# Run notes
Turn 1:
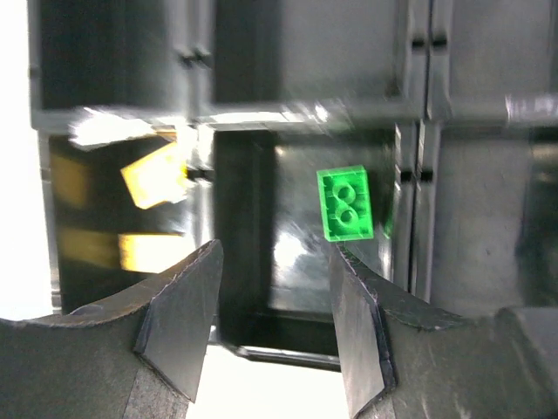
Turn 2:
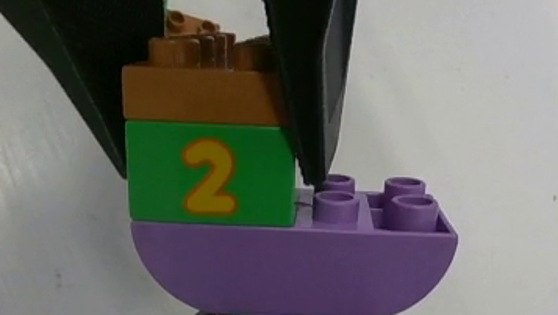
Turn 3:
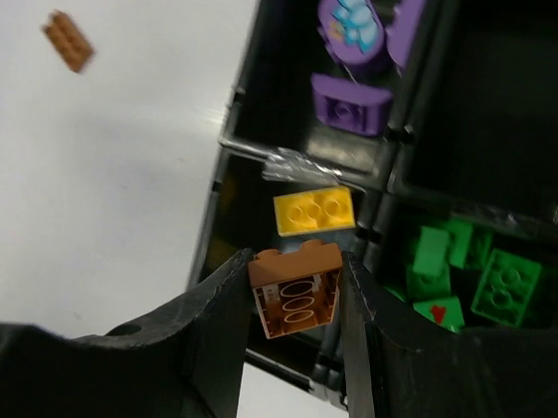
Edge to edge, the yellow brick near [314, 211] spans 0.034 meters.
